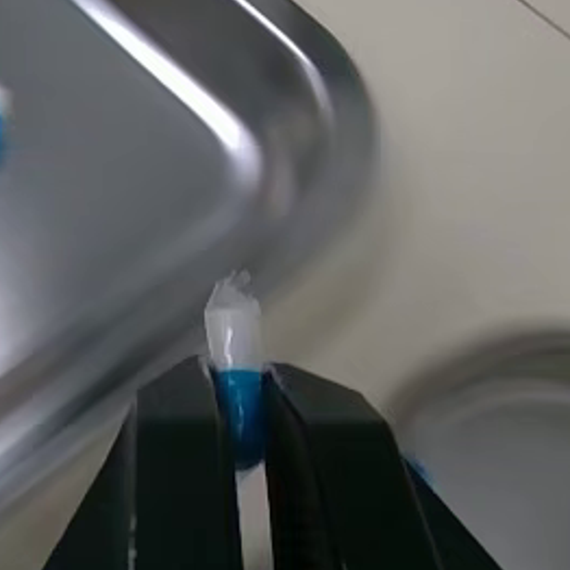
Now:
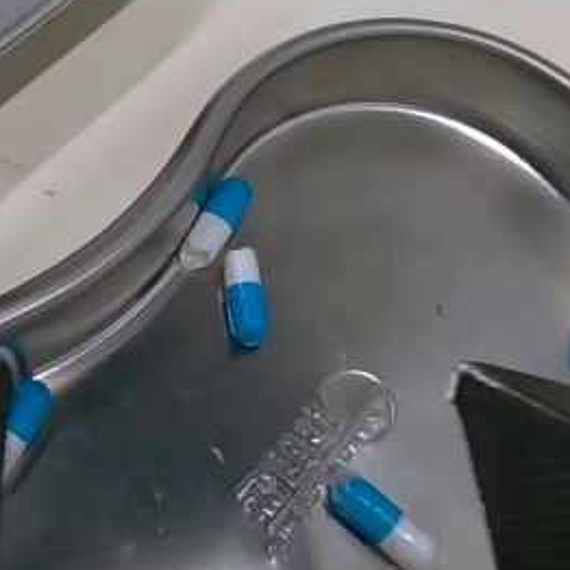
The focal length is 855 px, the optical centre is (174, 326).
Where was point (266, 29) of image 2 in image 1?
[445, 311]
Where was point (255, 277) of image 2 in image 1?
out of view
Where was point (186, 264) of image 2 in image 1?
hidden
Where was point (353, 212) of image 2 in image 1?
[531, 515]
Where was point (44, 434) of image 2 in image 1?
out of view
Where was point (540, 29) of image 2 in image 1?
out of view
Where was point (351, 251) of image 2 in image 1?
[528, 556]
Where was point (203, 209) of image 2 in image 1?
hidden
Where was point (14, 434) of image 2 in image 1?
out of view
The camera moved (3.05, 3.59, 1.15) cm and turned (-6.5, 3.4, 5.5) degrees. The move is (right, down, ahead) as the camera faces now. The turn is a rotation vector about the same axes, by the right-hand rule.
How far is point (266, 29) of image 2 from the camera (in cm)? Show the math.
In image 1: (445, 311)
Lens distortion: small
Without the rotation = (445, 311) rotated by (6.5, -3.4, -5.5) degrees = (385, 191)
Parallax in y = 191 − 29 = 162 px
Pixels from centre = 191 − 326 = -135 px
Depth = (focal length × move down − pixels from centre × move ahead) ÷ parallax = (855 × 3.59 − (-135) × 1.15) ÷ 162 = (3069.45 − (-155.25)) ÷ 162 = 3224.7 ÷ 162 = 19.9 cm
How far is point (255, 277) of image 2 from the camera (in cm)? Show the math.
In image 1: out of view, so can't triangulate
Depth by eye ≈ 16.3 cm
